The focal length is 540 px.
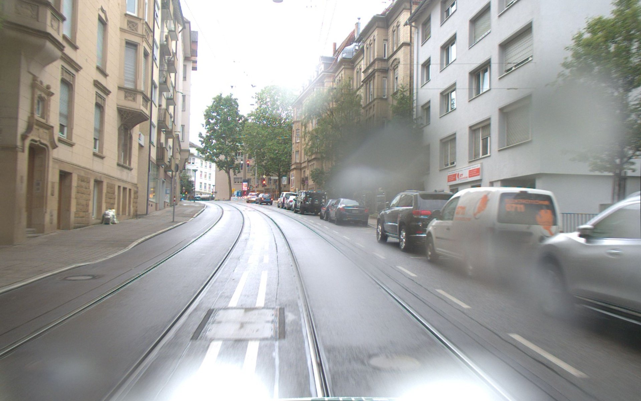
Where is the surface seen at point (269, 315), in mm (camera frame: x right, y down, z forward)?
(-759, 1510, 7229)

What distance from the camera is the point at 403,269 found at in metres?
11.9

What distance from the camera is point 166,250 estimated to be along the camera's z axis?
1631 cm

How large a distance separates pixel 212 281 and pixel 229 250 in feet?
18.6

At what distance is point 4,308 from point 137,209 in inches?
921

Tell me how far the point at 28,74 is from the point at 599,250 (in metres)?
16.5

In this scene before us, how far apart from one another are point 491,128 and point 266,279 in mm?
19702

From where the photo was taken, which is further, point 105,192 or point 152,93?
point 152,93

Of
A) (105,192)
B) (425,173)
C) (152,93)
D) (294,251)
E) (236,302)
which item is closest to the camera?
(236,302)

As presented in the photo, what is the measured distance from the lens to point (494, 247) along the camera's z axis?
10.3 m

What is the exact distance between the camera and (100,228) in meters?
22.7

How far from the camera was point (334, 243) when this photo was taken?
1772 centimetres

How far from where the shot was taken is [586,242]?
6.88 meters

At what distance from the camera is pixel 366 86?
5075 centimetres

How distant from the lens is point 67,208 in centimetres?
2039

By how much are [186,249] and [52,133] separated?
664 cm

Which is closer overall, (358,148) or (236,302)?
(236,302)

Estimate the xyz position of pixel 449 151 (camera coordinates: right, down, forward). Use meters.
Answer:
(7.71, -2.73, 33.51)

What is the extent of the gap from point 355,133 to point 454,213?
4215 cm

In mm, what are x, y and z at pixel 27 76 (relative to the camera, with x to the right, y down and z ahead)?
(-9189, -3555, 16621)

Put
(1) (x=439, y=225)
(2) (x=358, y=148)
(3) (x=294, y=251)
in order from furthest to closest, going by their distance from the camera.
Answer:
1. (2) (x=358, y=148)
2. (3) (x=294, y=251)
3. (1) (x=439, y=225)

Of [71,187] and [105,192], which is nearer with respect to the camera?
[71,187]

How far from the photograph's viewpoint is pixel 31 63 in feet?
53.8
